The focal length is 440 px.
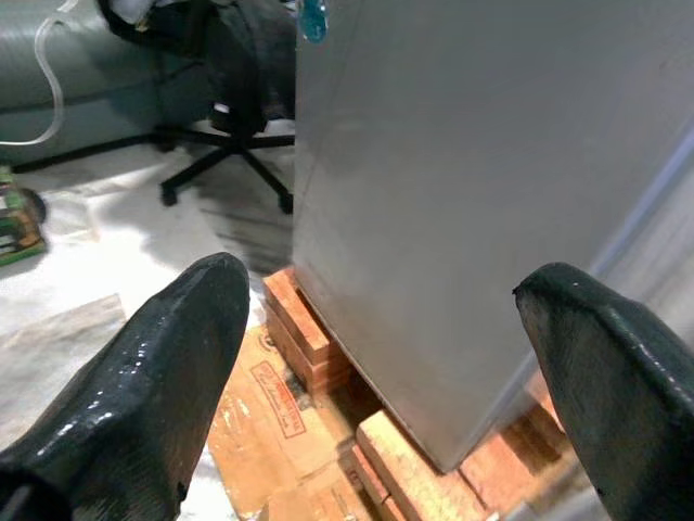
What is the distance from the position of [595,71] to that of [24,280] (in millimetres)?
1197

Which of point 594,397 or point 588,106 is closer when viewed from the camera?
point 594,397

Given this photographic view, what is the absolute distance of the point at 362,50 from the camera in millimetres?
433

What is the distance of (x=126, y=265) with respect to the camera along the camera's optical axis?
3.546ft

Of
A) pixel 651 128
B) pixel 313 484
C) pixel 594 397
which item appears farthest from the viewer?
pixel 313 484

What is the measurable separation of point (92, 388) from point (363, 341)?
2.022ft

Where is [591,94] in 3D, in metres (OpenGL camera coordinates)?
(0.152, 0.098, -0.271)

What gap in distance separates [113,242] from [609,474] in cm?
124.3

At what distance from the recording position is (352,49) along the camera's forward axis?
445 mm

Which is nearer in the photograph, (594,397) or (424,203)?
(594,397)

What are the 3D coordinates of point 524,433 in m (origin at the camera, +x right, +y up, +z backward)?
(0.295, -0.297, -0.724)

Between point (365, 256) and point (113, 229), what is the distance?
87.9 cm

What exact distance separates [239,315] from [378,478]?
0.66 m

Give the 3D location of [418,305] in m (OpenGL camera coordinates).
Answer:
(0.083, -0.059, -0.507)

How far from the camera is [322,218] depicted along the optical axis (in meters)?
0.64

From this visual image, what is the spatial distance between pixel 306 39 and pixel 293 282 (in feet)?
1.52

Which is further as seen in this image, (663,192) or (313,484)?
(313,484)

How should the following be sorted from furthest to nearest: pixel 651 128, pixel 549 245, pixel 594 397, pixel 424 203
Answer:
1. pixel 424 203
2. pixel 549 245
3. pixel 651 128
4. pixel 594 397

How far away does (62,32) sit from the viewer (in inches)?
43.60

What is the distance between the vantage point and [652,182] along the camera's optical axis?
0.857 feet

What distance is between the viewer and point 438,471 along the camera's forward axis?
61.4 centimetres

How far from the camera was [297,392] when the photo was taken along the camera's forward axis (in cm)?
87.6

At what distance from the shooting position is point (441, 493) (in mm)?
597
